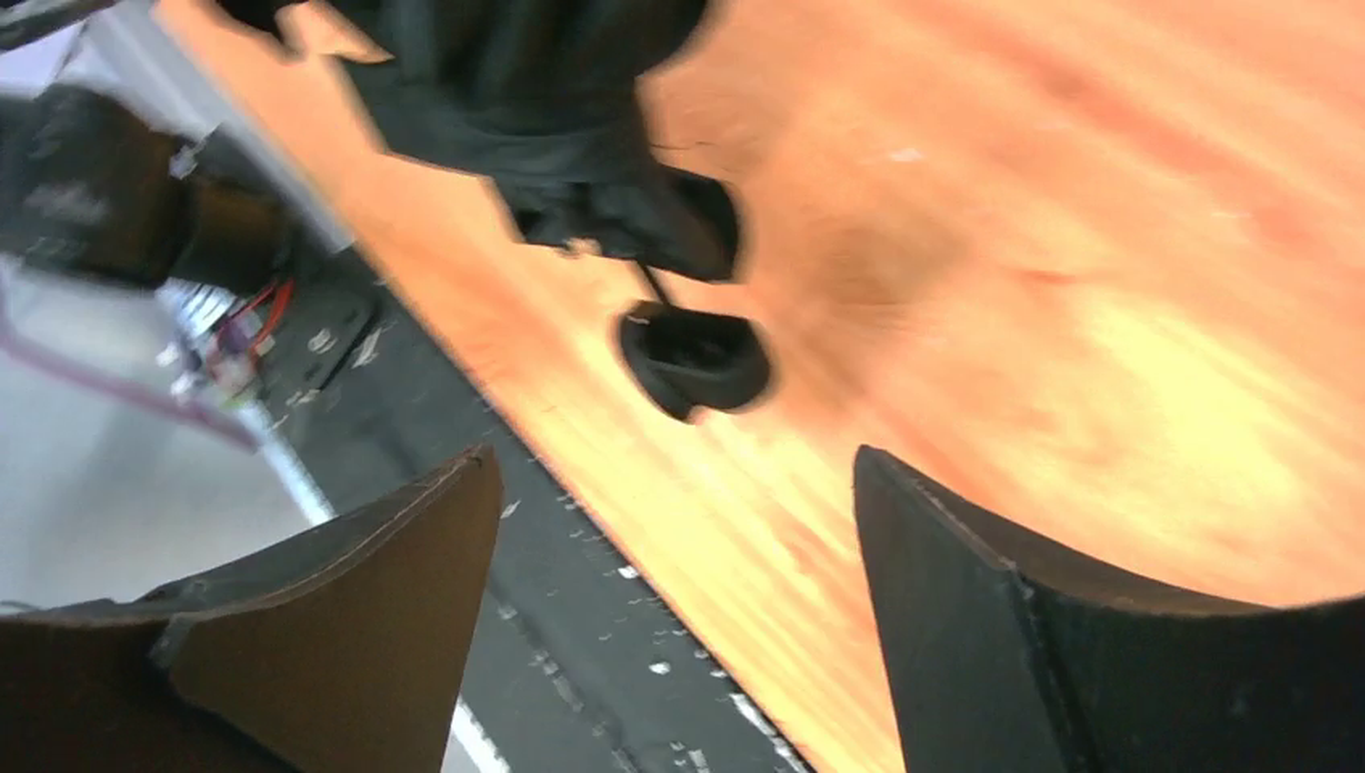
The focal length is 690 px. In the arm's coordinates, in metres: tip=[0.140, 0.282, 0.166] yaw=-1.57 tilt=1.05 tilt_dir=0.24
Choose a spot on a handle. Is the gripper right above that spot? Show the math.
Handle: pixel (696, 358)
Where the gripper would land: (809, 466)
Gap right in the picture ≈ -0.020 m
Gap up in the picture ≈ 0.036 m
Picture right, in the arm's axes = (cos(yaw), sin(yaw)) = (cos(-1.57), sin(-1.57)) = (0.001, -1.000)
Picture up, in the arm's axes = (-sin(yaw), cos(yaw)) = (1.000, 0.001)
Move = gap right × picture right + gap up × picture up = -0.020 × (0.001, -1.000) + 0.036 × (1.000, 0.001) = (0.036, 0.020) m
Goal = tip + move = (0.140, 0.282) + (0.036, 0.020) = (0.176, 0.302) m
Length of the move = √(0.036² + 0.020²) = 0.041 m
Lined up (within 0.02 m)? 0.041 ≥ 0.02, so no
